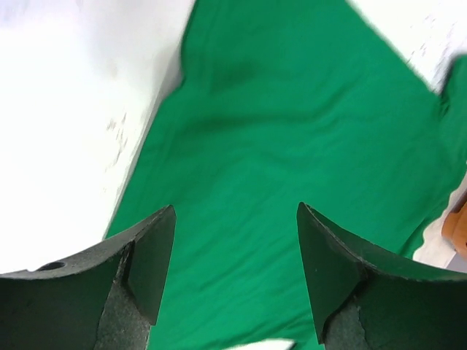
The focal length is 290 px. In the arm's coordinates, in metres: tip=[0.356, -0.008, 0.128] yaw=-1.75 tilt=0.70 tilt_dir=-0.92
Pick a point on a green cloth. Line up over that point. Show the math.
Green cloth: at (295, 107)
Where the gripper would land: (168, 153)
Gap right in the picture: about 0.134 m
Gap up in the picture: about 0.028 m
Picture right, in the arm's axes = (cos(yaw), sin(yaw)) = (cos(-1.75), sin(-1.75)) = (-0.178, -0.984)
Picture up, in the arm's axes = (-sin(yaw), cos(yaw)) = (0.984, -0.178)
Move = gap right * picture right + gap up * picture up = 0.134 * (-0.178, -0.984) + 0.028 * (0.984, -0.178) = (0.004, -0.137) m
Target = tip + move = (0.356, -0.008) + (0.004, -0.137) = (0.360, -0.145) m
Length of the move = sqrt(0.004^2 + (-0.137)^2) = 0.137 m
Lined up before moving (within 0.02 m)? 0.137 >= 0.02, so no
